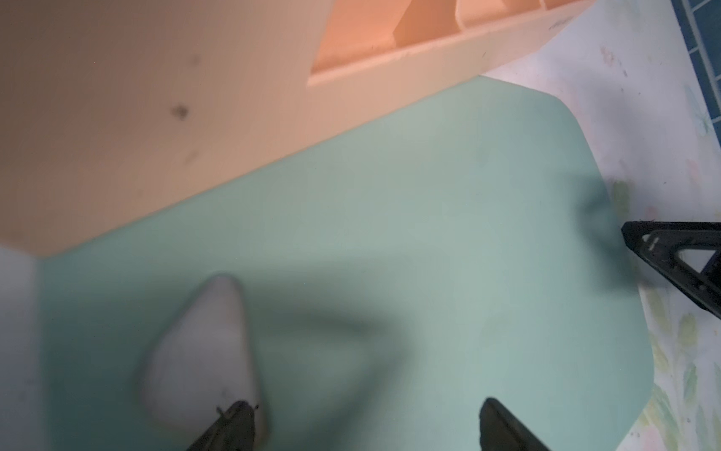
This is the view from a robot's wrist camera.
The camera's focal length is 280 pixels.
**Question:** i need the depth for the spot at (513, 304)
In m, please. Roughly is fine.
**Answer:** Around 0.16 m.

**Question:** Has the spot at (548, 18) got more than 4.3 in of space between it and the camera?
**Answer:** Yes.

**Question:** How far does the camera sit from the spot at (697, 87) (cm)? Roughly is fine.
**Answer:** Around 44 cm.

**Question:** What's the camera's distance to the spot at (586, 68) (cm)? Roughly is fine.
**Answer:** Around 28 cm.

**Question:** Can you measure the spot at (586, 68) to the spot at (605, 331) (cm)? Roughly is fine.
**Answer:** Around 23 cm.

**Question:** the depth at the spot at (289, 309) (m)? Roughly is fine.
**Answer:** Around 0.11 m.

